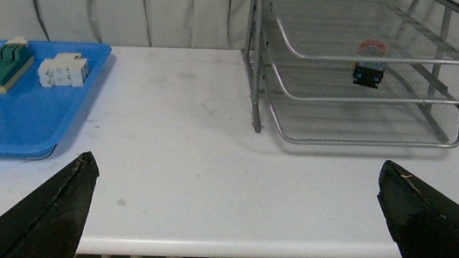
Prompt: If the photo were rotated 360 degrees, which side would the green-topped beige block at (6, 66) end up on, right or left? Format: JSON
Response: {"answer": "left"}

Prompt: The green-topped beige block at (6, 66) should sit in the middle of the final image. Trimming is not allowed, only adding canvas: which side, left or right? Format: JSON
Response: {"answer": "left"}

